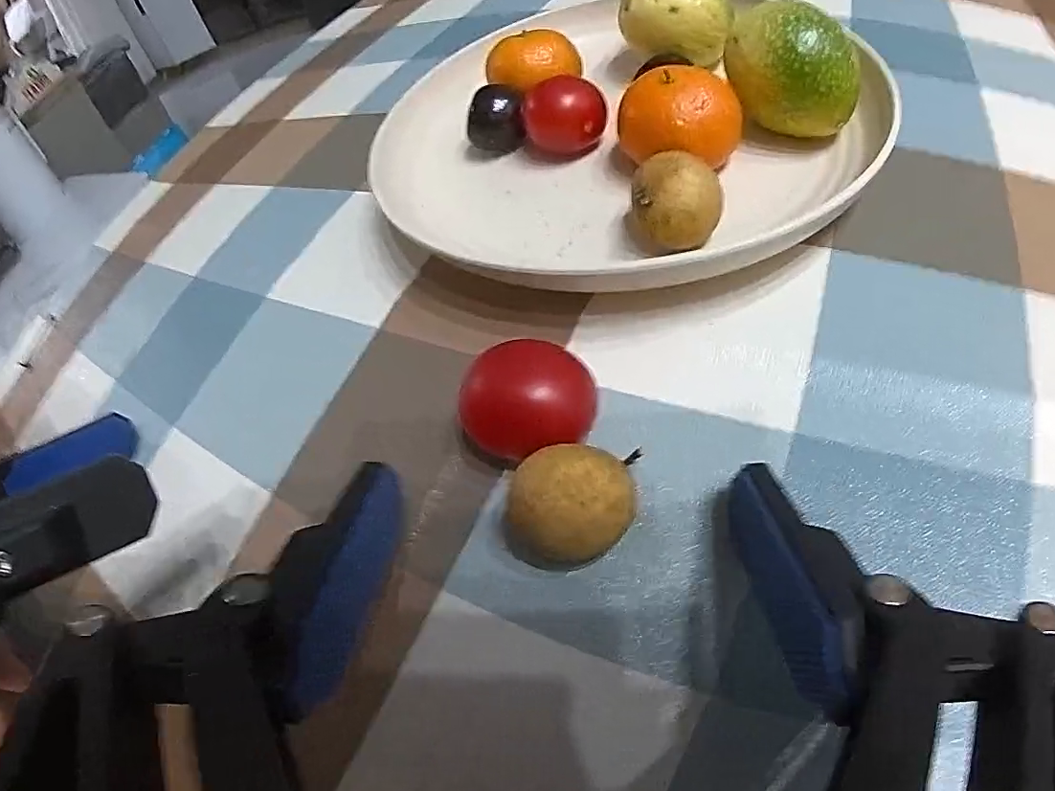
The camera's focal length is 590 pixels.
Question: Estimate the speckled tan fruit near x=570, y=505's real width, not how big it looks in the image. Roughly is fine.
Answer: Best guess: 26 mm.

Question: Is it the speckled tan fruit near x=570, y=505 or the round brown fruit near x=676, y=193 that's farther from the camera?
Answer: I think the round brown fruit.

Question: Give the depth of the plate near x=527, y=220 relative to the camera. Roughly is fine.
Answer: Somewhere near 201 mm.

